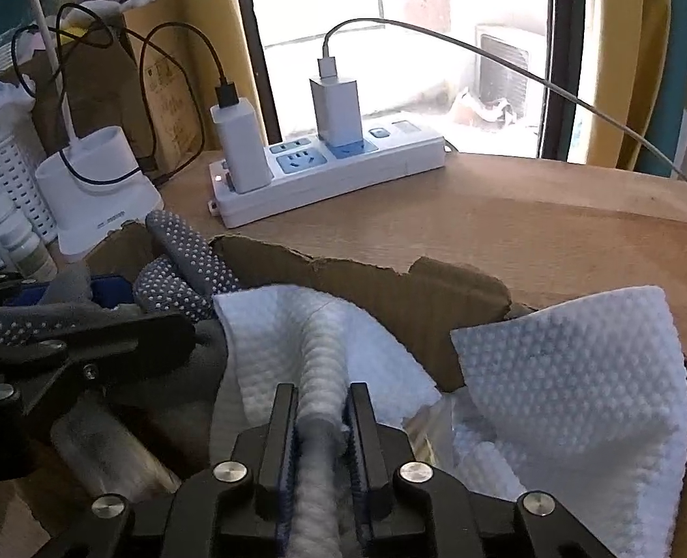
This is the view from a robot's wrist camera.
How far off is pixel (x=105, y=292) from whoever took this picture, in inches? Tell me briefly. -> That's 6.1 inches.
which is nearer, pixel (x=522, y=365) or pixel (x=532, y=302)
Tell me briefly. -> Pixel (x=522, y=365) sits closer.
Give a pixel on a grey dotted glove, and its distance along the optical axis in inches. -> (x=190, y=262), 6.0 inches
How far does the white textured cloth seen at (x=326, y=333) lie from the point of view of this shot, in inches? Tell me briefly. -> The depth is 4.7 inches.
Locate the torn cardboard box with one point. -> (x=359, y=275)
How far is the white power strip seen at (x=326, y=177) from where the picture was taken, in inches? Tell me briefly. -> 11.4 inches or so.
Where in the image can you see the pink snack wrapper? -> I don't see the pink snack wrapper anywhere in the frame.
